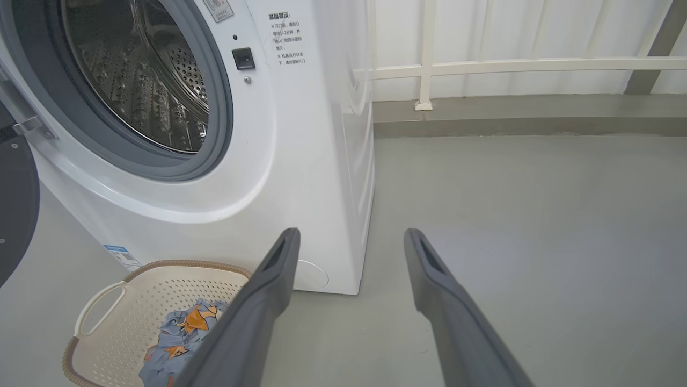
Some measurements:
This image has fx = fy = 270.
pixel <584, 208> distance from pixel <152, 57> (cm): 107.6
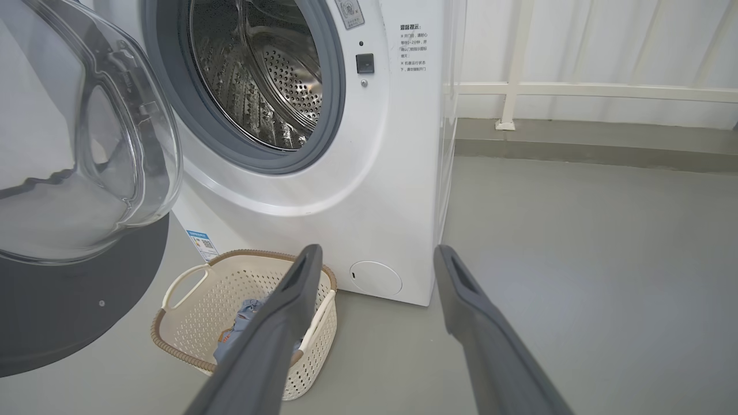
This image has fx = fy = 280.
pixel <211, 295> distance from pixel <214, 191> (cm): 20.0
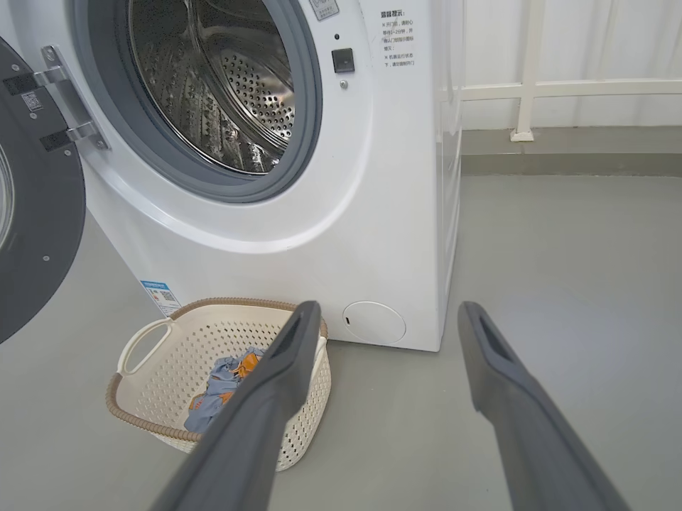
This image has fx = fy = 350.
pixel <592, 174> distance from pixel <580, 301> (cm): 56.2
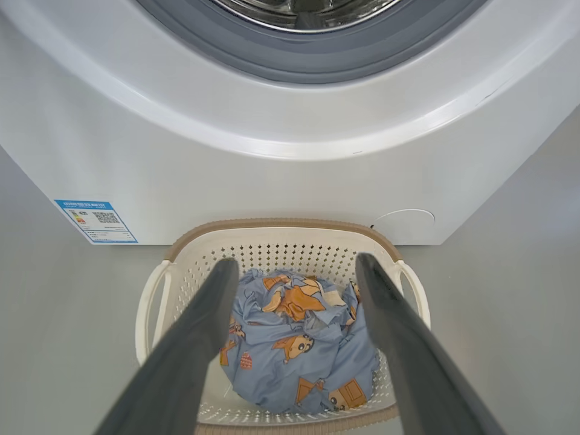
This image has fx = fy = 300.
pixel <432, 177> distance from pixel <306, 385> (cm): 28.1
